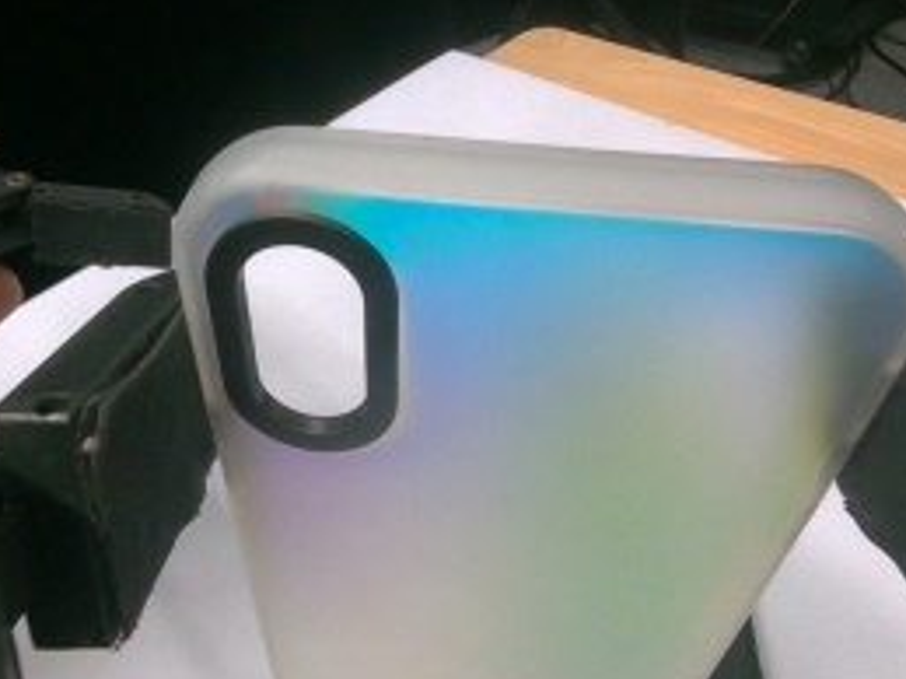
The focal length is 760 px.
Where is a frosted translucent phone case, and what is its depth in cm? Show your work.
Pixel: (536, 428)
Edge pixels: (208, 407), (876, 407)
Apparent size = 876 − 208 = 668 px
Real size ≈ 6.6 cm
Distance from the camera = focal length × real size ÷ apparent size = 760 × 6.6 ÷ 668 = 7.5 cm
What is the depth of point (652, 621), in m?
0.09
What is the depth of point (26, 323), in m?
0.43
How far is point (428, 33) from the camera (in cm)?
150.1
